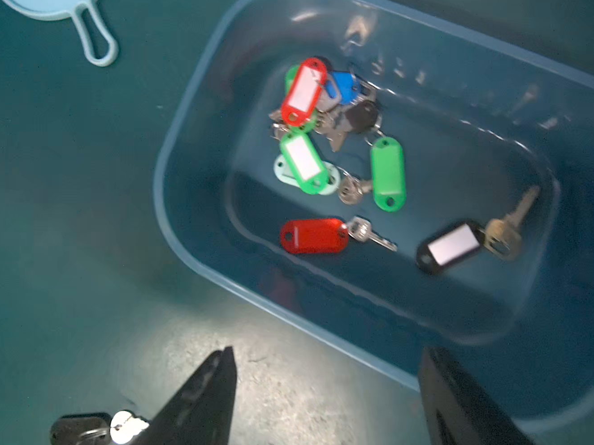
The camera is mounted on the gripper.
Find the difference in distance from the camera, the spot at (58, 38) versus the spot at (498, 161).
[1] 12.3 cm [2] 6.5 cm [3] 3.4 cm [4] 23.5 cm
2
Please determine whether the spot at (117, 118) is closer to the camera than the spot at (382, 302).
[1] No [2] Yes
1
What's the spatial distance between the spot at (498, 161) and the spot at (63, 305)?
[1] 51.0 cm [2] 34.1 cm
2
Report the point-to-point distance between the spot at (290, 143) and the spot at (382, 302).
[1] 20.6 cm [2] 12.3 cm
2
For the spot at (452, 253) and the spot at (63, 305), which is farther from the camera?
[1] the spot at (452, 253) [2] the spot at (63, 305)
2
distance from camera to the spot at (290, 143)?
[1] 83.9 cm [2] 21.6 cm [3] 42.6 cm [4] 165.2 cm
2
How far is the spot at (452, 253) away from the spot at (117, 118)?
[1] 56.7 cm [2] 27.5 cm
2
